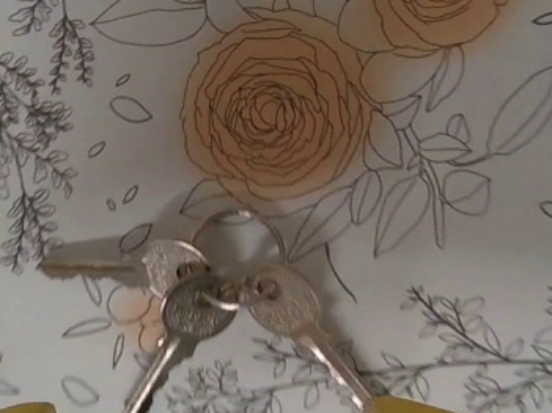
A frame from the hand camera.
1. What's the camera depth reading for the surface at x=87, y=65? No need to be exact.
Roughly 0.13 m
2. Does the surface at x=14, y=195 lie beyond 0.3 m of the camera?
Nope
3. depth of the surface at x=415, y=307
No need to be exact.
Roughly 0.13 m
4. Based on this photo, what's the distance between the surface at x=14, y=195 and the surface at x=445, y=76? No need to be exact.
Roughly 0.10 m
5. Estimate how far from the lens the surface at x=428, y=226 is. No need to be exact.
Roughly 0.13 m
6. What's the 3D distance the surface at x=428, y=226 to the surface at x=227, y=115? No need to be exact.
Roughly 0.05 m
